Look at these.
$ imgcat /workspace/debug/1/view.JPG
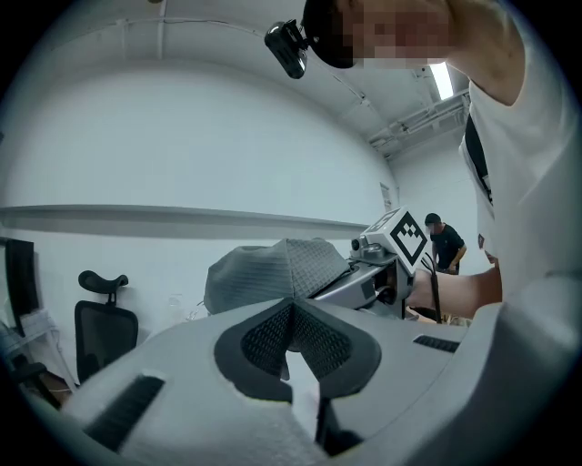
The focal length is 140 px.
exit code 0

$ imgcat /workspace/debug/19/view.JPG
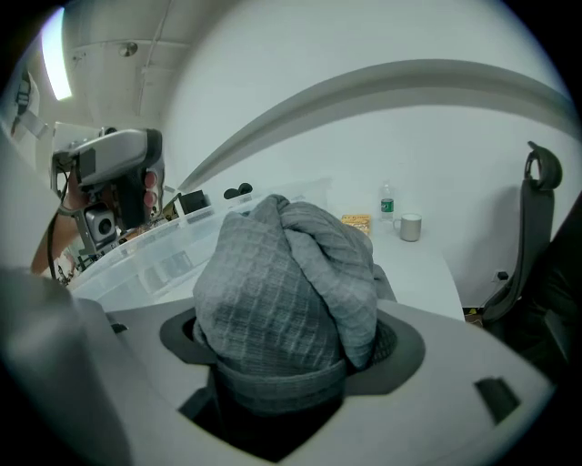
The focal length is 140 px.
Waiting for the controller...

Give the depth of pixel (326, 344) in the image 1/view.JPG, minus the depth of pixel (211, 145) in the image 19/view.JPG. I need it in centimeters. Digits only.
-97.4
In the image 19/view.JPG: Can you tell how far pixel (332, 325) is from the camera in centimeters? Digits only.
7.2
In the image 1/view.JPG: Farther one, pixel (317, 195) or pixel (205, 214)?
pixel (317, 195)
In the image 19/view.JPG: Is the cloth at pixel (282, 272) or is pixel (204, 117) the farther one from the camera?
pixel (204, 117)
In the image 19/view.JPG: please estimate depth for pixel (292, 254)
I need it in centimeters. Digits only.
7.8
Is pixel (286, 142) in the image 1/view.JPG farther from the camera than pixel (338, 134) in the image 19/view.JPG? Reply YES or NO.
YES
